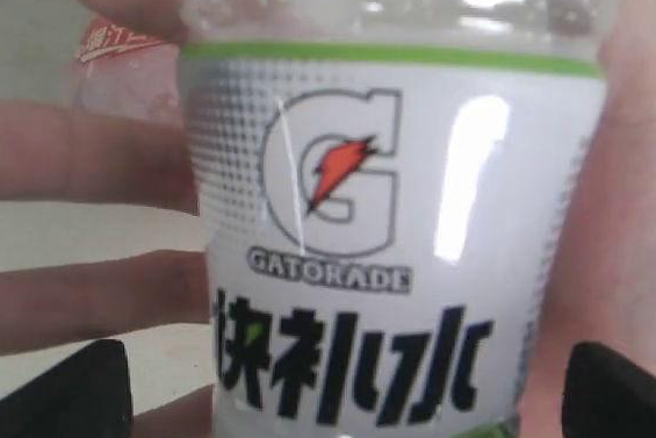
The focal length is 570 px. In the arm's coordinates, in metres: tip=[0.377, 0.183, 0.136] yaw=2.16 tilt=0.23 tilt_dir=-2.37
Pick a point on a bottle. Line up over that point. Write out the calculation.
Bottle: at (390, 121)
Where the gripper would land: (343, 376)
Error right in the image ≈ 0.006 m
Error up in the image ≈ 0.051 m
Image right, in the arm's axes = (cos(yaw), sin(yaw)) = (cos(2.16), sin(2.16)) = (-0.556, 0.831)
Image up, in the arm's axes = (-sin(yaw), cos(yaw)) = (-0.831, -0.556)
Move = error right * image right + error up * image up = 0.006 * (-0.556, 0.831) + 0.051 * (-0.831, -0.556) = (-0.046, -0.023) m
Target = tip + move = (0.377, 0.183) + (-0.046, -0.023) = (0.331, 0.160) m
Length of the move = sqrt((-0.046)^2 + (-0.023)^2) = 0.051 m
Lined up before moving (within 0.02 m)? 0.051 >= 0.02, so no
